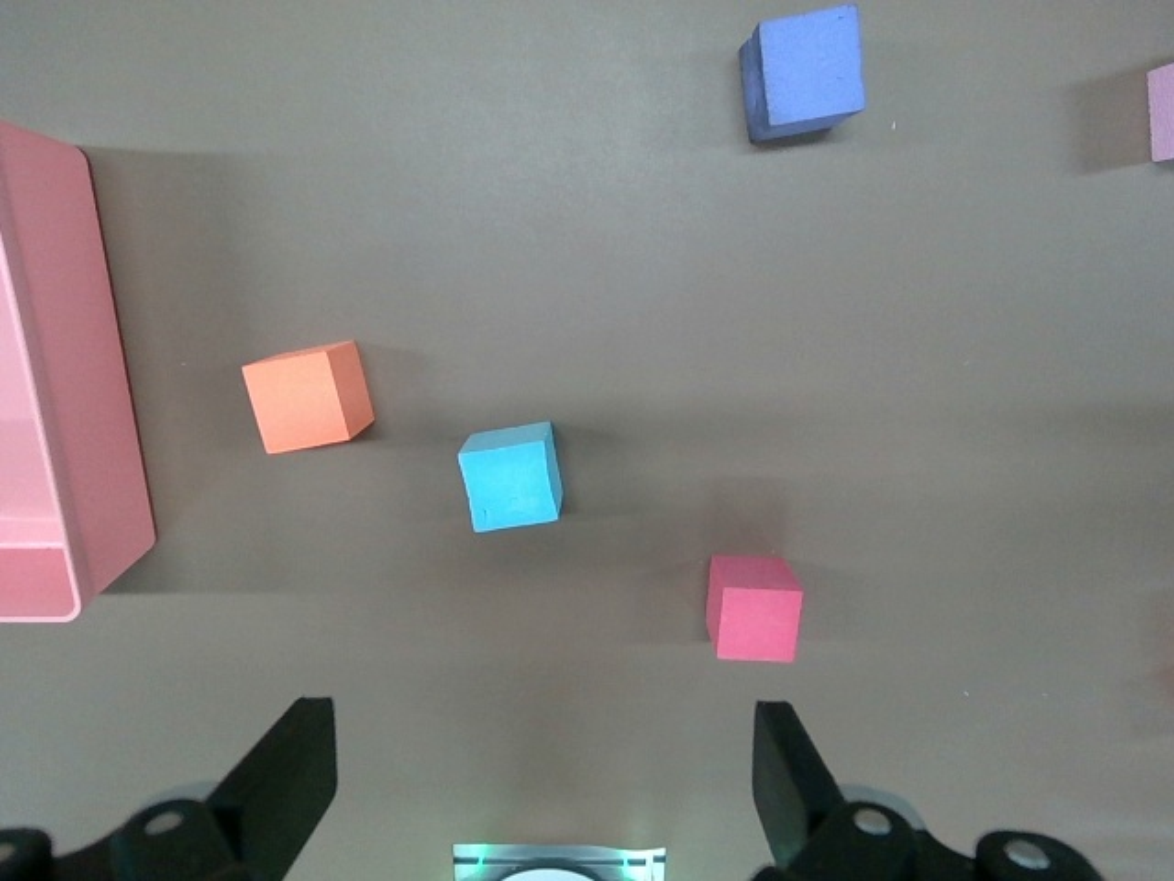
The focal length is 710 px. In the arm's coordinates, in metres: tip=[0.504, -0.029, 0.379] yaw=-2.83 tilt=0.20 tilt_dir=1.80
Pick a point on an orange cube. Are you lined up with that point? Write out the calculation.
Orange cube: pixel (307, 399)
Spot straight below the gripper: (586, 383)
Offset right in the image ≈ -0.185 m
Offset up in the image ≈ 0.006 m (measured parallel to the ground, though from here the point appears below the landing spot)
Image right, in the arm's axes = (cos(yaw), sin(yaw)) = (cos(-2.83), sin(-2.83)) = (-0.952, -0.307)
Image up, in the arm's axes = (-sin(yaw), cos(yaw)) = (0.307, -0.952)
Move = offset right × image right + offset up × image up = -0.185 × (-0.952, -0.307) + 0.006 × (0.307, -0.952) = (0.178, 0.051) m
Target = tip + move = (0.504, -0.029) + (0.178, 0.051) = (0.682, 0.022) m
Distance to move = √(0.178² + 0.051²) = 0.185 m
Lined up (within 0.02 m)? 0.185 ≥ 0.02, so no
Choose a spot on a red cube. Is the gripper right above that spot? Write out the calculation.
Red cube: pixel (756, 608)
Spot straight below the gripper: (586, 383)
Offset right in the image ≈ 0.122 m
Offset up in the image ≈ -0.156 m
Image right, in the arm's axes = (cos(yaw), sin(yaw)) = (cos(-2.83), sin(-2.83)) = (-0.952, -0.307)
Image up, in the arm's axes = (-sin(yaw), cos(yaw)) = (0.307, -0.952)
Move = offset right × image right + offset up × image up = 0.122 × (-0.952, -0.307) + (-0.156) × (0.307, -0.952) = (-0.164, 0.111) m
Target = tip + move = (0.504, -0.029) + (-0.164, 0.111) = (0.340, 0.082) m
Distance to move = √((-0.164)² + 0.111²) = 0.198 m
Lined up (within 0.02 m)? 0.198 ≥ 0.02, so no
